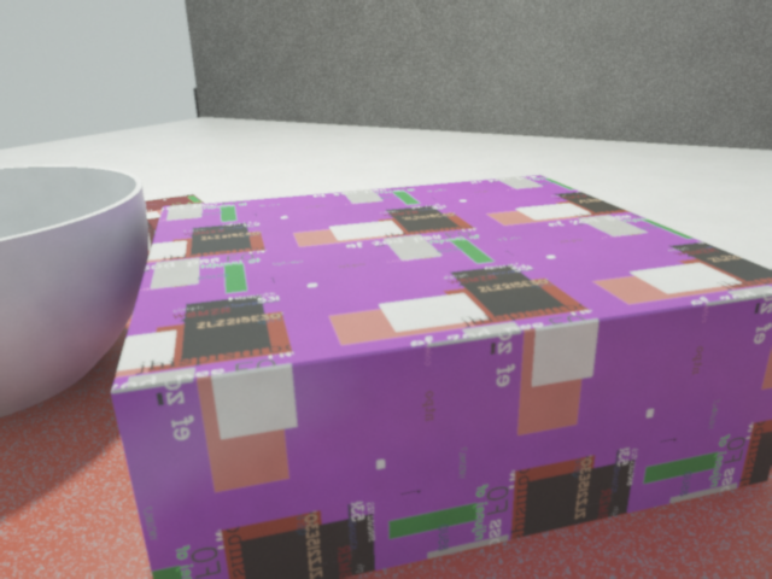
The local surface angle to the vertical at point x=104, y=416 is 90 deg.
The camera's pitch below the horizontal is 22 deg.
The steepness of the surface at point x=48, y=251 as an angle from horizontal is 89 deg.
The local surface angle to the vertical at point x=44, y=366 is 28 deg.
